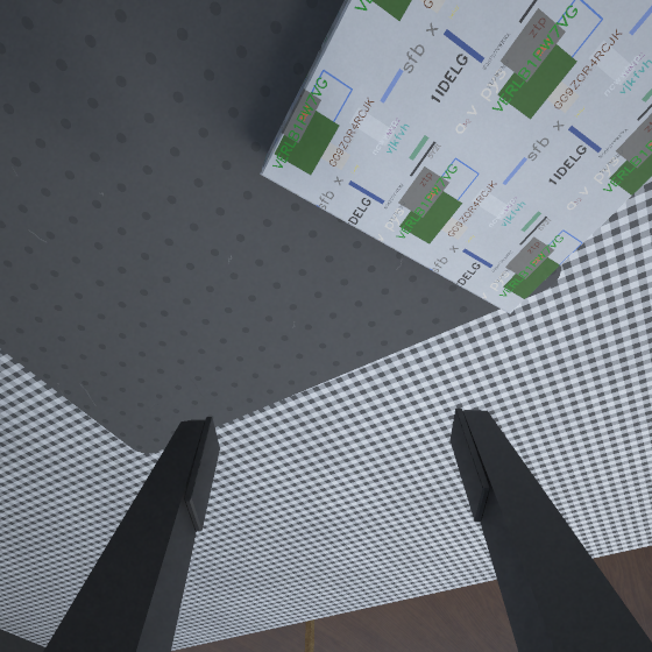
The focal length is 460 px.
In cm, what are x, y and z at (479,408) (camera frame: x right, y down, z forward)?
(10.1, 5.4, 30.6)

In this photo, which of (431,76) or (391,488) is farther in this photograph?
(391,488)

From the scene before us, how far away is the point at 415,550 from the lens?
1.385 ft

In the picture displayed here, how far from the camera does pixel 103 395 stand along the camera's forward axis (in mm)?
299

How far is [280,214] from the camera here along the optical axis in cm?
22.3

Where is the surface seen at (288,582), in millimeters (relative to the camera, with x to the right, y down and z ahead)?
(-38, 257, 463)

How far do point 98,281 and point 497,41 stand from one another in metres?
0.213

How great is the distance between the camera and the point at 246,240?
231 mm

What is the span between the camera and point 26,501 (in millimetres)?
376

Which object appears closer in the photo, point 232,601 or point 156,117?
point 156,117

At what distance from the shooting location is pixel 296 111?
0.561 feet

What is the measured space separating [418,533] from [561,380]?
19.8 centimetres

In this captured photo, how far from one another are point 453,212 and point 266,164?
8.0 centimetres

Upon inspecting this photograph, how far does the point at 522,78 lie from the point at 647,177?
0.069m

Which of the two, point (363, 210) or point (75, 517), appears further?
point (75, 517)

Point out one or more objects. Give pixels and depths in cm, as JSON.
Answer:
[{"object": "box", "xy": [475, 130], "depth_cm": 17.5}]

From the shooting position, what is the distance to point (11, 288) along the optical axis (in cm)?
24.9

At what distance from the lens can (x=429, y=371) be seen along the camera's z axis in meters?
0.287
